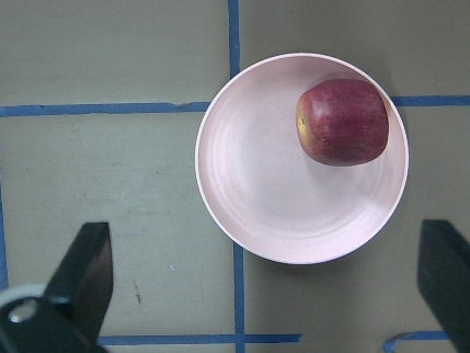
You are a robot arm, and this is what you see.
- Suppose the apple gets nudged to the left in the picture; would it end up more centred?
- Yes.
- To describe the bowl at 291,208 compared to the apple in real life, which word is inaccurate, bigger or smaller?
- Smaller.
